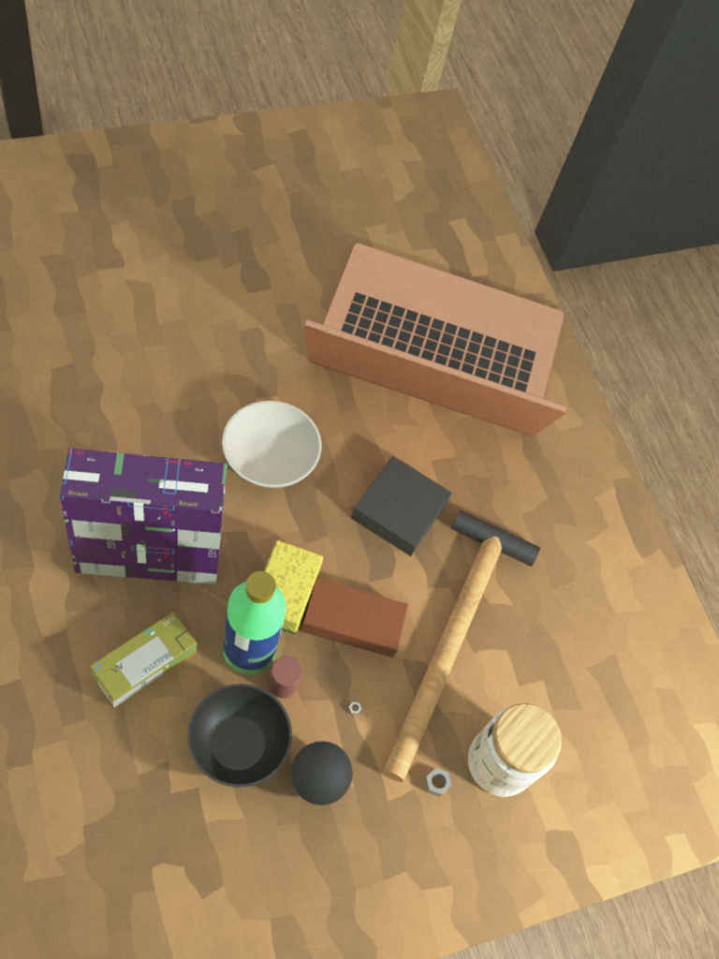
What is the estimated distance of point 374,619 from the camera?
1265 millimetres

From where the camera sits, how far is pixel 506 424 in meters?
1.435

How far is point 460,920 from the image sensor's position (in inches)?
45.32

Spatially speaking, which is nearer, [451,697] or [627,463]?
[451,697]

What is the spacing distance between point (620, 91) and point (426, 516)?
46.63 inches

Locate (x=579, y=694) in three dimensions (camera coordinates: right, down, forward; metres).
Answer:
(0.260, 0.255, 1.291)

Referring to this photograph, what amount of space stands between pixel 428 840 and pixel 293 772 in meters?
0.170

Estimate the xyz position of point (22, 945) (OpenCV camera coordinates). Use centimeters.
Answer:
(-33.4, 46.1, 107.8)

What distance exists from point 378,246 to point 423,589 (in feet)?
1.740

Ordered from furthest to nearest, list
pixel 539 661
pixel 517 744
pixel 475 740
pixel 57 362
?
pixel 57 362, pixel 539 661, pixel 475 740, pixel 517 744

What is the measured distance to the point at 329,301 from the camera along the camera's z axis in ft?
4.951

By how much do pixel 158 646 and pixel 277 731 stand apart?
162 millimetres

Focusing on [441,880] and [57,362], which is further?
[57,362]

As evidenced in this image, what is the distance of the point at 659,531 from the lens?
1.414 meters

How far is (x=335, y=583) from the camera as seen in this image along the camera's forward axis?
1279 mm

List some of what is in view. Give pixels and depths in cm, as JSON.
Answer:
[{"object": "laptop", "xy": [442, 335], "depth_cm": 149.5}]

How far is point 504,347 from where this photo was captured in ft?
4.921

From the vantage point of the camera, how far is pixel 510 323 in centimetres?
152.3
